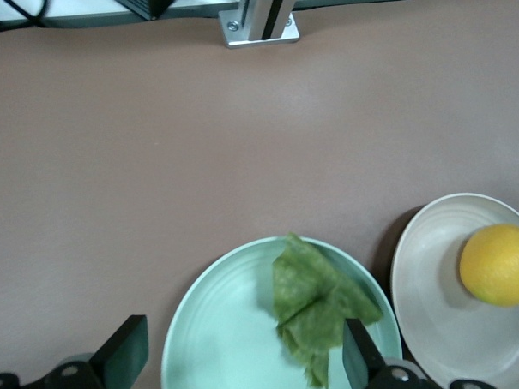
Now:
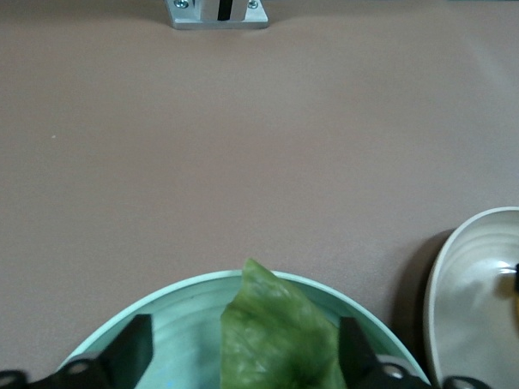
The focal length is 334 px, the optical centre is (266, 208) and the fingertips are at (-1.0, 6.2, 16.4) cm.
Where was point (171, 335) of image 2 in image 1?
[240, 272]
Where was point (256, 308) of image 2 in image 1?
[292, 259]
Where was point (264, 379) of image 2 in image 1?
[295, 296]
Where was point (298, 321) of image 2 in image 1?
[315, 266]
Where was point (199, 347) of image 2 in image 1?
[256, 278]
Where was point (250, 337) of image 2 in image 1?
[288, 274]
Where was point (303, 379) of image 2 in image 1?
[316, 297]
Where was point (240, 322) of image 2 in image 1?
[283, 267]
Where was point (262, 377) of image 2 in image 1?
[294, 295]
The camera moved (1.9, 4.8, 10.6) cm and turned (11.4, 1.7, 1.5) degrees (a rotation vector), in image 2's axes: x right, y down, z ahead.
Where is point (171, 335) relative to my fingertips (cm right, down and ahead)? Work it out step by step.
Match in image 1: (240, 272)
Lens distortion: small
Corrected for the turn = (240, 272) rotated by (-11.4, -1.7, -1.5) degrees = (231, 346)
Parallax in x = 231 - 171 = 60 px
Pixels from centre = 231 - 266 = -35 px
Depth = (focal length · move right - pixels from centre · move ahead) / parallax = (334 · 1.9 - (-35) · 10.6) / 60 = (634.6 - (-371)) / 60 = 1005.6 / 60 = 16.8 cm
Right of the camera ≈ -4.9 cm
Down from the camera ≈ 6.5 cm
From the fingertips = (right, down, depth) - fingertips = (-4.9, 6.5, 16.8) - (-1.0, 6.2, 16.4) = (-3.9, 0.3, 0.4) cm
If I closed now, would that point be between the fingertips? maybe
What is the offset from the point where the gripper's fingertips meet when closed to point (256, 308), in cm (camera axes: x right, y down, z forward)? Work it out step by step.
Match in image 1: (292, 259)
Lens distortion: small
Corrected for the turn = (292, 259) rotated by (-11.4, -1.7, -1.5) degrees = (285, 329)
Parallax in x = 285 - 256 = 29 px
Pixels from centre = 285 - 266 = 19 px
Depth = (focal length · move right - pixels from centre · move ahead) / parallax = (334 · 1.9 - 19 · 10.6) / 29 = (634.6 - 201.4) / 29 = 433.2 / 29 = 14.9 cm
Right of the camera = (x - centre x) · depth / focal length = (256 - 266) · 14.9 / 334 = -0.4 cm
Down from the camera = (y - centre y) · depth / focal length = (308 - 208) · 14.9 / 334 = 4.5 cm
From the fingertips = (right, down, depth) - fingertips = (-0.4, 4.5, 14.9) - (-1.0, 6.2, 16.4) = (0.6, -1.7, -1.5) cm
If I closed now, would that point be between the fingertips? no
